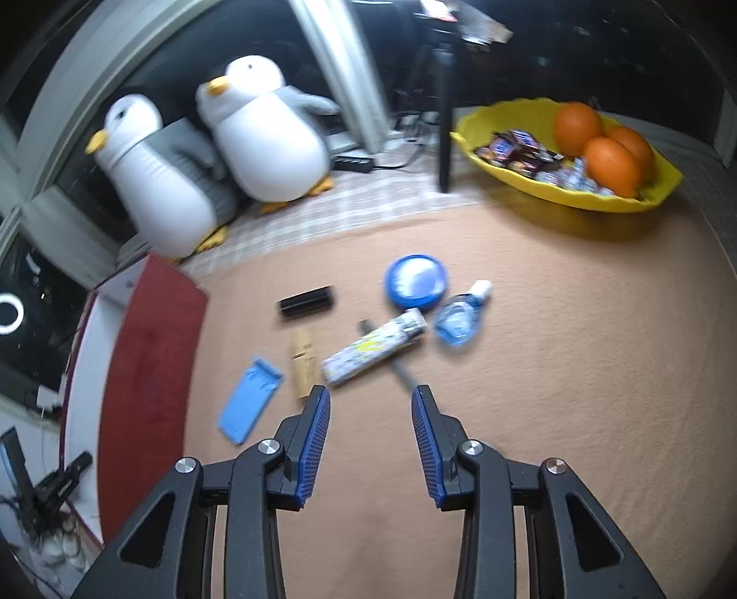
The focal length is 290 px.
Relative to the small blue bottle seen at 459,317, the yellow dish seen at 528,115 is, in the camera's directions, 14.2 centimetres to the right, 26.5 centimetres up and 5.6 centimetres forward.
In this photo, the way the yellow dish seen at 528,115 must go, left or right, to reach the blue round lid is left.
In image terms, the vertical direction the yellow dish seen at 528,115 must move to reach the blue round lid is down.
